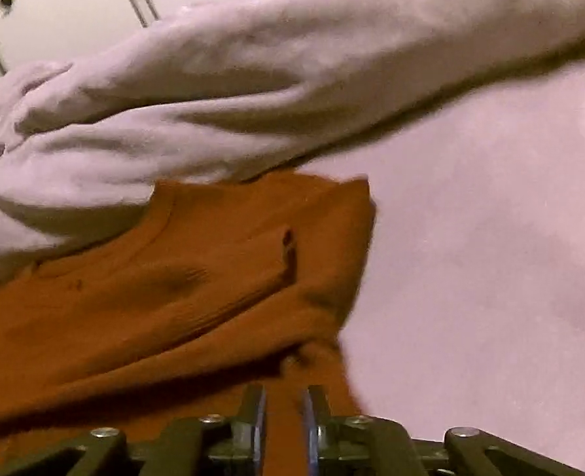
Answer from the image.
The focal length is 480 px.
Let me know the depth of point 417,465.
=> I'd estimate 8 cm.
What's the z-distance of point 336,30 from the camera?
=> Estimated at 39 cm.
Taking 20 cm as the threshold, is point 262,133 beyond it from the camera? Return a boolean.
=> True
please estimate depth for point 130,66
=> Roughly 44 cm.
